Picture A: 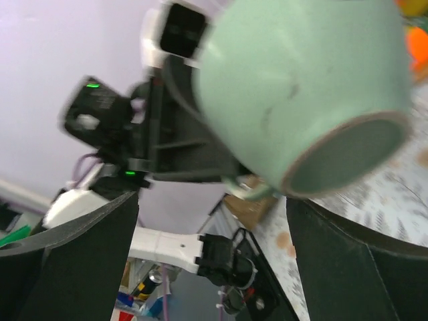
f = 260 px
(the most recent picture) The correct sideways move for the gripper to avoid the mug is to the left.
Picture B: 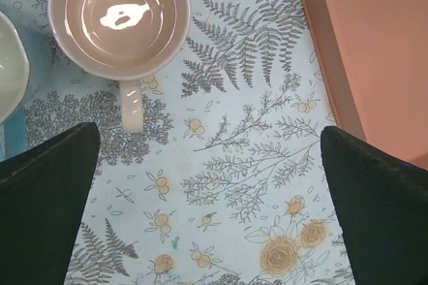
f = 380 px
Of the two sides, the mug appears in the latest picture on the left.
